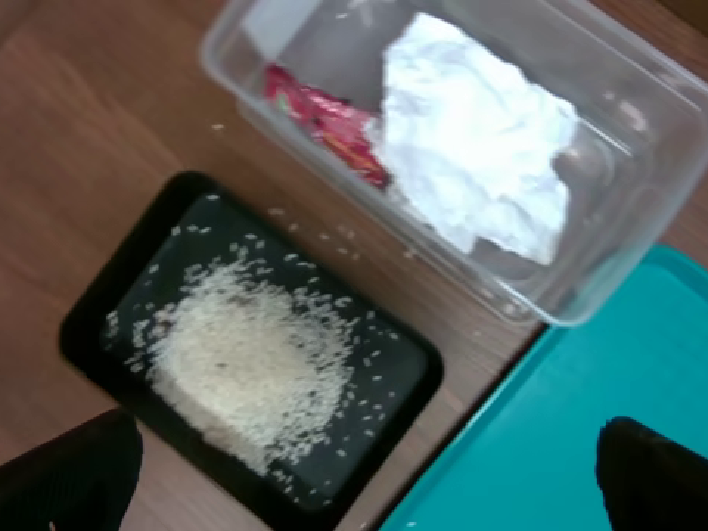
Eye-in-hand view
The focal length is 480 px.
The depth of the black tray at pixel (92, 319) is 16.6 inches.
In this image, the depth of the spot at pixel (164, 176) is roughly 17.1 inches.
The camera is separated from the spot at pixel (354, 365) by 15.9 inches.
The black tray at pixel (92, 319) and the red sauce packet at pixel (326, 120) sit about 10.4 inches from each other.
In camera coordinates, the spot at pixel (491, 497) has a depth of 15.2 inches.
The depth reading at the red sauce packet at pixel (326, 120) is 15.9 inches.
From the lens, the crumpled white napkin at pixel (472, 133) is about 15.0 inches away.
